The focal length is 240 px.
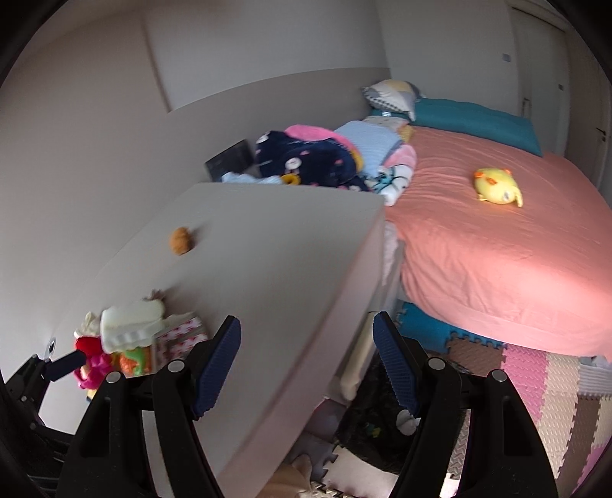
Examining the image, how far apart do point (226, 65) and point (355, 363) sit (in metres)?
0.892

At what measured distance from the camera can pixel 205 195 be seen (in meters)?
0.491

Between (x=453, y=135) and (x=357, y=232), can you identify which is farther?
(x=453, y=135)

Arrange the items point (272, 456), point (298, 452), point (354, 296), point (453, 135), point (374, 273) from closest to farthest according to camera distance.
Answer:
point (272, 456) < point (354, 296) < point (374, 273) < point (298, 452) < point (453, 135)

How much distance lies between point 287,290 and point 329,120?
1.126 metres

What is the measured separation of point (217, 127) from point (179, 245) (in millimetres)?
438

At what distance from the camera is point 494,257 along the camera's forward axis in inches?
22.07

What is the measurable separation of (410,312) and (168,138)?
111.8 cm

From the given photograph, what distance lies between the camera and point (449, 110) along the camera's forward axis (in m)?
1.233

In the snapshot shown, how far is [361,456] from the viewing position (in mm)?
441

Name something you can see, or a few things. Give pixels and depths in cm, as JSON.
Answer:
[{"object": "salmon-pink sheet", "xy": [497, 249], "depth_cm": 55.6}, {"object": "long teal pillow", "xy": [474, 121], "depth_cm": 114.5}, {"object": "patterned grey-and-yellow cushion", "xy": [390, 96], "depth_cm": 132.1}]

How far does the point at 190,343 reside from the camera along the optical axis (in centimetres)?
20.5

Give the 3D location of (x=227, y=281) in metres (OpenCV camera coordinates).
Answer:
(-0.099, 0.028, 0.278)

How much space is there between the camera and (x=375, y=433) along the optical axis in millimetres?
628

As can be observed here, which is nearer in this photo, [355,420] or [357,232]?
[357,232]

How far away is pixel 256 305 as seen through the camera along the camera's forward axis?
24.3cm

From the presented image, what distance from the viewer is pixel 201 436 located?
0.481 feet

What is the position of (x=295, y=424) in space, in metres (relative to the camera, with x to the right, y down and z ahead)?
(-0.014, 0.203, 0.237)
